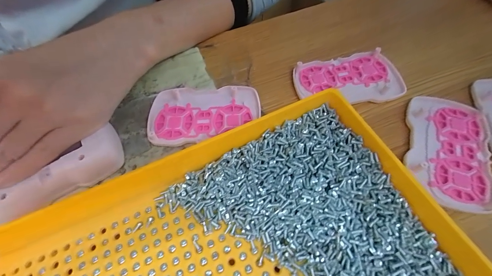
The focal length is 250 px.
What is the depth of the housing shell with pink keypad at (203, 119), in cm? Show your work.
Opposite edges: (148, 118), (261, 113)
Physical size: about 9.3 cm
Apparent size = sqrt((261 - 148)^2 + (118 - 113)^2) = 113 px
Depth = focal length * physical size / apparent size = 250 * 9.3 / 113 = 20.6 cm
